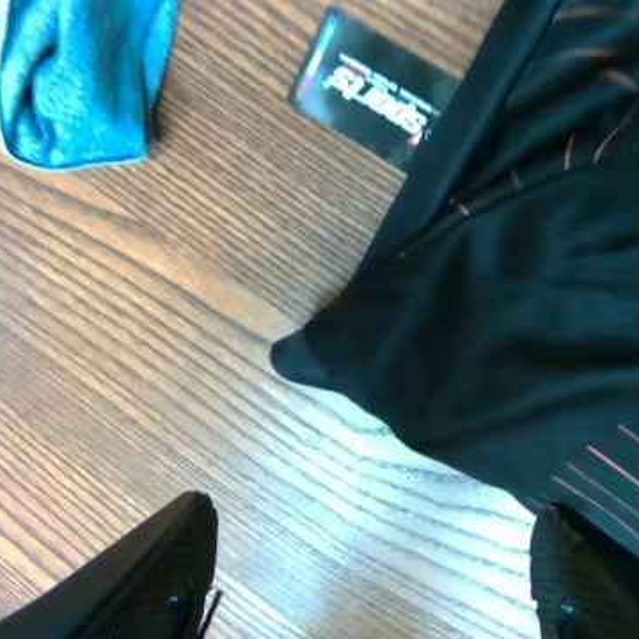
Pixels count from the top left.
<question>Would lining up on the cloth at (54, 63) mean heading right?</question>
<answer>no</answer>
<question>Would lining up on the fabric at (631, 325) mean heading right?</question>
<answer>yes</answer>
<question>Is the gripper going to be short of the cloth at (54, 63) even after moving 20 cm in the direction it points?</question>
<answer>no</answer>
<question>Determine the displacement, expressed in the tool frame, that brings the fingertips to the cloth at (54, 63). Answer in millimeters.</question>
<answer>94 mm to the left, 67 mm up and 111 mm forward</answer>
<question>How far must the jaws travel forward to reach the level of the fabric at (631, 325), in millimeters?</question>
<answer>approximately 74 mm</answer>
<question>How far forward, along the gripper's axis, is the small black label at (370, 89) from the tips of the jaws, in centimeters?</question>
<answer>approximately 11.1 cm</answer>
